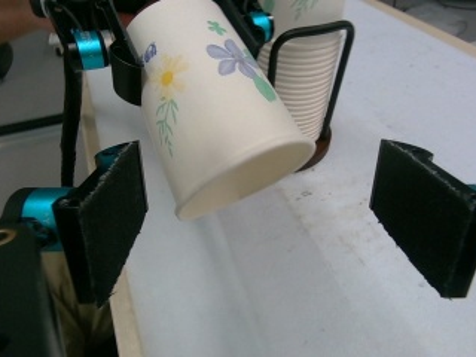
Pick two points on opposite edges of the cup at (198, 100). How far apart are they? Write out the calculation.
Physical size ~ 5.2 cm
Edges: (146, 124), (263, 71)
Size in pixels = sqrt((263 - 146)**2 + (124 - 71)**2) = 128 px
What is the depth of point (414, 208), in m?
0.086
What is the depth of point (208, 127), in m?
0.112
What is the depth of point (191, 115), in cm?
11.6
